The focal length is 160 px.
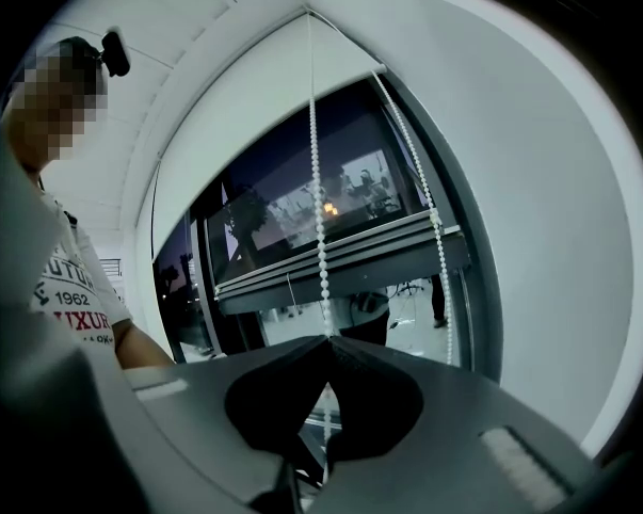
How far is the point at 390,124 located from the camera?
0.312 metres

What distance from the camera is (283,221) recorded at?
469mm

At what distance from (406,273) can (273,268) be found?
354 millimetres

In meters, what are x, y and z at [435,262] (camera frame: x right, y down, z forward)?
(0.233, 0.012, 0.285)

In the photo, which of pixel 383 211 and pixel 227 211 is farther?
pixel 227 211

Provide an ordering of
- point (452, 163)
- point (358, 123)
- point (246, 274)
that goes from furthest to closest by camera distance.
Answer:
point (246, 274)
point (358, 123)
point (452, 163)

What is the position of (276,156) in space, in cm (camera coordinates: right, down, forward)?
(-15.3, -33.7, 48.3)

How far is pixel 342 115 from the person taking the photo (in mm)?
378

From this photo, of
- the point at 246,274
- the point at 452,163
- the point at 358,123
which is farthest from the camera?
the point at 246,274

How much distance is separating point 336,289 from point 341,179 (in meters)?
0.278

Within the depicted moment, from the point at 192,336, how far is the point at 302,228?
1753 mm

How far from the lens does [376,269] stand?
1.119 feet

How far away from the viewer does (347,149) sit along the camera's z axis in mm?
378

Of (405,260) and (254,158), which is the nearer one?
(405,260)

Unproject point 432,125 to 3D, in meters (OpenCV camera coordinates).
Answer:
(0.226, -0.278, 0.236)

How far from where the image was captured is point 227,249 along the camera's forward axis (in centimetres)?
57.9

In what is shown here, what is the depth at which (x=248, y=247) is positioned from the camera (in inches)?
20.91

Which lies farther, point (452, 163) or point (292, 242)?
point (292, 242)

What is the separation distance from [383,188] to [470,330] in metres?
0.427

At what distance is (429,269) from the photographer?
291 mm

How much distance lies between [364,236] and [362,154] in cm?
21.6

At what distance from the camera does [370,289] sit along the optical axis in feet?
1.144

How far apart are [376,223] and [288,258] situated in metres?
0.257
